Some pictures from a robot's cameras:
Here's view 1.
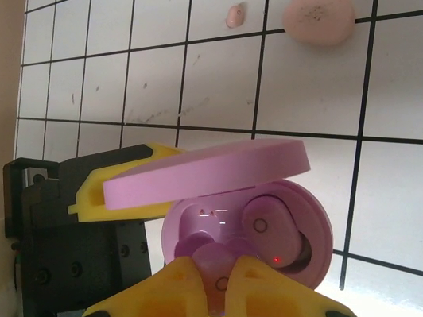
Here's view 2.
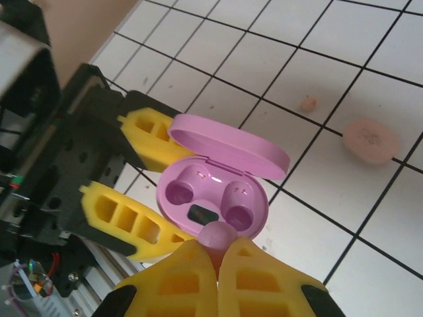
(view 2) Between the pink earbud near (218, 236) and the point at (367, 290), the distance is 266 millimetres.
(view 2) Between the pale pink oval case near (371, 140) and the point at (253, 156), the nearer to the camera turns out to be the point at (253, 156).
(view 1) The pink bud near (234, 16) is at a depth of 324 millimetres.
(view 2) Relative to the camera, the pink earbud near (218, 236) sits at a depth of 86 millimetres.
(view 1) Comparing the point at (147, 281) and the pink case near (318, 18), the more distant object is the pink case near (318, 18).
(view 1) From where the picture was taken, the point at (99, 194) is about 122 millimetres away.
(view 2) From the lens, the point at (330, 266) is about 287 millimetres away.
